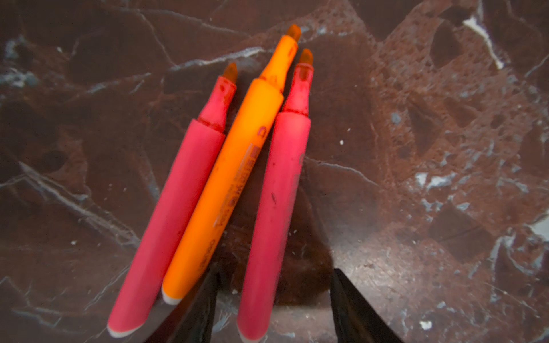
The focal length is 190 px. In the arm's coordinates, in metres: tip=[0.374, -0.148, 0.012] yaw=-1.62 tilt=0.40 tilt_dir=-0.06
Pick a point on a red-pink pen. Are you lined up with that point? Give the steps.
Red-pink pen: at (292, 124)
Going straight down, the gripper lands at: (272, 282)
Offset right in the picture ≈ 0.010 m
Offset up in the picture ≈ 0.069 m
Picture right, in the arm's axes = (cos(yaw), sin(yaw)) = (cos(-1.62), sin(-1.62)) = (-0.049, -0.999)
Picture up, in the arm's axes = (-sin(yaw), cos(yaw)) = (0.999, -0.049)
Move = offset right × picture right + offset up × picture up = 0.010 × (-0.049, -0.999) + 0.069 × (0.999, -0.049) = (0.068, -0.013) m
New position = tip + move = (0.374, -0.148) + (0.068, -0.013) = (0.442, -0.161) m
Length of the move = √(0.068² + (-0.013)²) = 0.069 m
Lined up (within 0.02 m)? 0.069 ≥ 0.02, so no
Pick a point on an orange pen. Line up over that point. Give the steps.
Orange pen: at (264, 99)
Going straight down, the gripper lands at: (272, 282)
Offset right in the picture ≈ -0.002 m
Offset up in the picture ≈ 0.079 m
Picture right, in the arm's axes = (cos(yaw), sin(yaw)) = (cos(-1.62), sin(-1.62)) = (-0.049, -0.999)
Picture up, in the arm's axes = (-sin(yaw), cos(yaw)) = (0.999, -0.049)
Move = offset right × picture right + offset up × picture up = -0.002 × (-0.049, -0.999) + 0.079 × (0.999, -0.049) = (0.079, -0.002) m
New position = tip + move = (0.374, -0.148) + (0.079, -0.002) = (0.453, -0.150) m
Length of the move = √(0.079² + (-0.002)²) = 0.079 m
Lined up before the move (within 0.02 m)? 0.079 ≥ 0.02, so no
